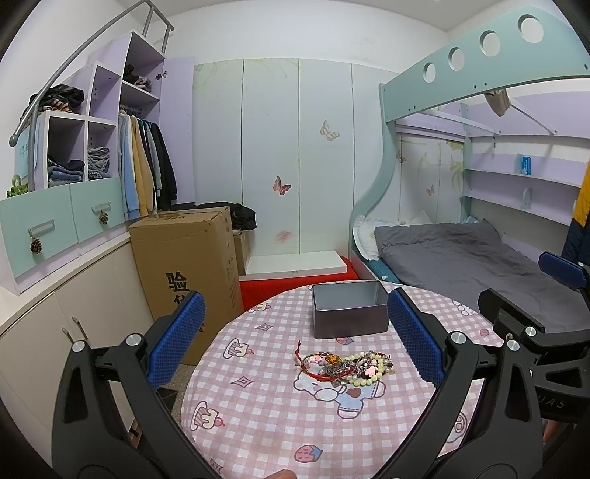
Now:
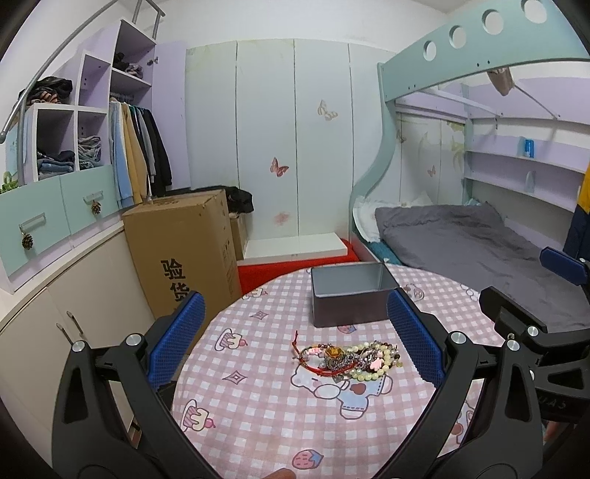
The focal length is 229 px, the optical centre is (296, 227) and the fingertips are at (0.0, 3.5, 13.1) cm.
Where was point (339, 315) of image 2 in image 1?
[338, 327]
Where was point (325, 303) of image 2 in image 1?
[325, 316]
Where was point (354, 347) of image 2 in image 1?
[351, 356]
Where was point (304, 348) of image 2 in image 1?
[306, 356]
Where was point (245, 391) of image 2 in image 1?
[251, 394]
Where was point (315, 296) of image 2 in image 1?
[316, 310]
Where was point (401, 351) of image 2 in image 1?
[394, 360]
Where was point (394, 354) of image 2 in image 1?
[386, 363]
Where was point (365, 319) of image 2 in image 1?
[362, 332]
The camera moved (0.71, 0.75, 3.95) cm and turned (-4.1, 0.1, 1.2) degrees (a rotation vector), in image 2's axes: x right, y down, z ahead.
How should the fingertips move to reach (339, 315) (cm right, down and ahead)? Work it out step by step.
In image 1: (338, 327)
Lens distortion: small
Without the rotation = (338, 327) rotated by (4.1, -0.1, -1.2) degrees = (338, 307)
Disparity in y = 307 − 315 = -8 px, too small to triangulate
Depth ≈ 34.0 cm
Right of the camera ≈ 6.9 cm
Down from the camera ≈ 14.1 cm
From the fingertips = (right, down, depth) − fingertips = (6.9, 14.1, 34.0) − (0.0, 3.5, 13.1) = (6.9, 10.6, 20.9) cm
Between the fingers? no
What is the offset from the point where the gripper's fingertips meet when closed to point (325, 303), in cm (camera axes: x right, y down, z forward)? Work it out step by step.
In image 1: (325, 316)
Lens distortion: small
Without the rotation = (325, 316) rotated by (4.1, -0.1, -1.2) degrees = (326, 297)
Disparity in y = 297 − 303 = -6 px, too small to triangulate
Depth ≈ 33.2 cm
Right of the camera ≈ 4.3 cm
Down from the camera ≈ 11.6 cm
From the fingertips = (right, down, depth) − fingertips = (4.3, 11.6, 33.2) − (0.0, 3.5, 13.1) = (4.3, 8.1, 20.1) cm
Between the fingers? no
